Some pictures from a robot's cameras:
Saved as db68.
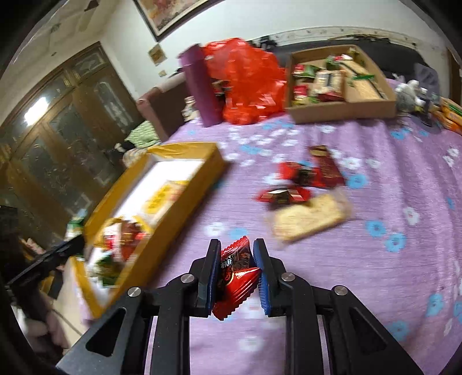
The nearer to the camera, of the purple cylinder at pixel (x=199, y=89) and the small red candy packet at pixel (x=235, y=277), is the small red candy packet.
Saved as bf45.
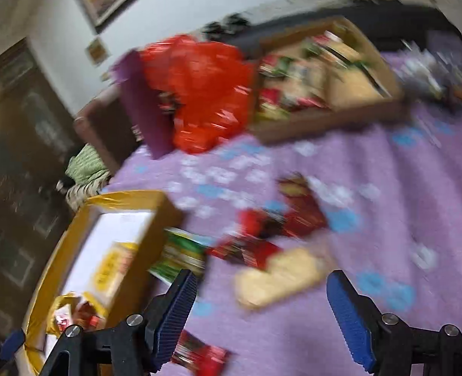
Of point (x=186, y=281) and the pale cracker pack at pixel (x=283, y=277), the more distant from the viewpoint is the pale cracker pack at pixel (x=283, y=277).
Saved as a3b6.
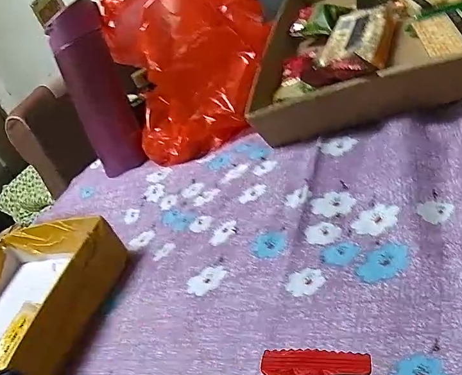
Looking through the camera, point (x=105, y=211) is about 40.7 cm away.
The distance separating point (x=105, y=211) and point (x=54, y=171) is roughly 111.1 cm.
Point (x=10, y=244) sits 41.5 cm from the camera.
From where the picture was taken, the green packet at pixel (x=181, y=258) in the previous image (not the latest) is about 21.7 cm away.
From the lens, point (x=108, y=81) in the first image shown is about 198.1 cm away.
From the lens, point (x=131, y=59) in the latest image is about 42.9 cm away.
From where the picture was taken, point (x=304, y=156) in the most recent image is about 29.4 cm away.
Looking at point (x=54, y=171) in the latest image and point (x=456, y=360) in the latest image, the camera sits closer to point (x=456, y=360) in the latest image.
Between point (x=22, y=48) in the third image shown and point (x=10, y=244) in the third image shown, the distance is 278.6 cm.
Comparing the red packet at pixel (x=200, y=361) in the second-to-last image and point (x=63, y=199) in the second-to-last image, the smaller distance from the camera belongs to the red packet at pixel (x=200, y=361) in the second-to-last image.
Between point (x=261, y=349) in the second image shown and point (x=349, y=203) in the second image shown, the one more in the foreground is point (x=261, y=349) in the second image shown.
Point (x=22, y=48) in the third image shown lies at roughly 256.6 cm from the camera.
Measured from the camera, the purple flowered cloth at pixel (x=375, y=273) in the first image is 10.9 cm away.
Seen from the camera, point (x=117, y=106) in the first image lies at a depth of 229.4 cm.
